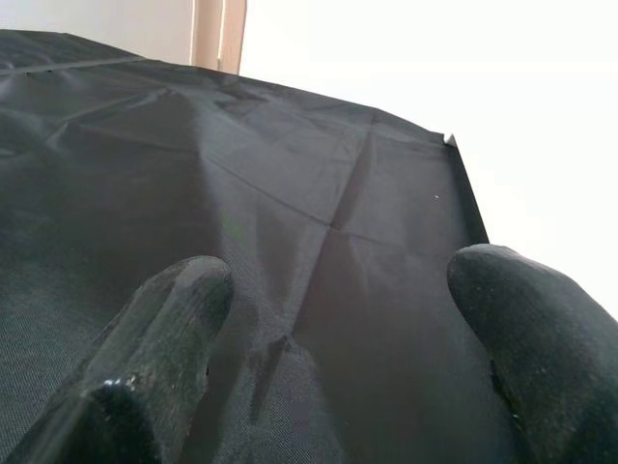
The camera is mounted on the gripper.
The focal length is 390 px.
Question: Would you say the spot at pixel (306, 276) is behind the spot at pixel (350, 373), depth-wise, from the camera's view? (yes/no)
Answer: Yes

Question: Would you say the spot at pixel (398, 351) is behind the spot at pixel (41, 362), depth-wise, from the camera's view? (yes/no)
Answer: Yes

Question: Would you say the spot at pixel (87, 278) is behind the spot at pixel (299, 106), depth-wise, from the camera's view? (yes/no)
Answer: No

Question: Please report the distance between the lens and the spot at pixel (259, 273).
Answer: 0.166 m

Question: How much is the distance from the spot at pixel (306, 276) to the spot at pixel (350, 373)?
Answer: 0.052 m

